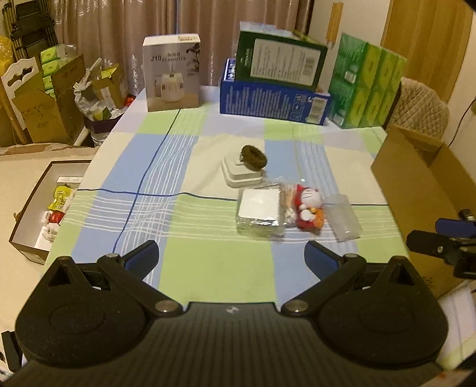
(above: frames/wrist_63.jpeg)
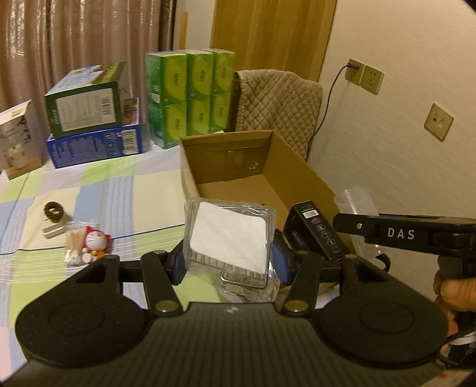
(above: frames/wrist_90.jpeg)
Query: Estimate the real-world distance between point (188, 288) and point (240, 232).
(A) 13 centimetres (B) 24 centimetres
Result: B
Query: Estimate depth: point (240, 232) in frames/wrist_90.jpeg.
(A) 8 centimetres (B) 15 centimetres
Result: B
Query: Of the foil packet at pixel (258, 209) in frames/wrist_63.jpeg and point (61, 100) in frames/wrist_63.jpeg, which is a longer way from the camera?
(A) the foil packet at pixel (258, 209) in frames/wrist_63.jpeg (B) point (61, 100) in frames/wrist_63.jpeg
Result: B
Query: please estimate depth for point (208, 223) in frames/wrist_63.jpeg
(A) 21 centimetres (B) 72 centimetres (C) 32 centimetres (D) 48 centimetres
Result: C
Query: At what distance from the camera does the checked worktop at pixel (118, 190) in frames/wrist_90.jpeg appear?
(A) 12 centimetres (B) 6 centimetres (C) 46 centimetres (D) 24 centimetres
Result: C
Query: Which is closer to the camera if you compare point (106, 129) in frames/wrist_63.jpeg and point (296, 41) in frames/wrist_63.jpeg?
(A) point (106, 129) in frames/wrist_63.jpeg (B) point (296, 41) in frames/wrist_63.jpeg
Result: B
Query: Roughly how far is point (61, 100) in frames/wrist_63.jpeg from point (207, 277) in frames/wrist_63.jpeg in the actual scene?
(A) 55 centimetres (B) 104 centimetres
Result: B
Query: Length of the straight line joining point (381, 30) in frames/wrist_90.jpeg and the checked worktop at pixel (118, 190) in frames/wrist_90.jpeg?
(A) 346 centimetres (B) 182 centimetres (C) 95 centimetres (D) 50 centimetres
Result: C
